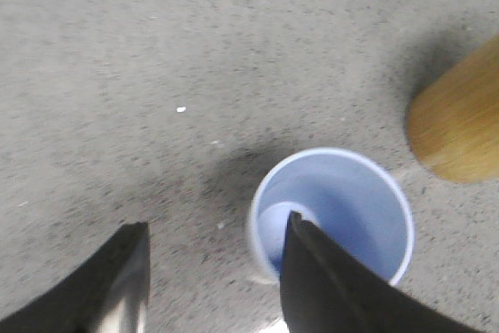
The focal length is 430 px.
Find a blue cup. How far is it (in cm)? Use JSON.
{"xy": [340, 190], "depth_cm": 25.0}
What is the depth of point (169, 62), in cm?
34.0
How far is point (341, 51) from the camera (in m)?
0.35
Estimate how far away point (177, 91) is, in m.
0.34
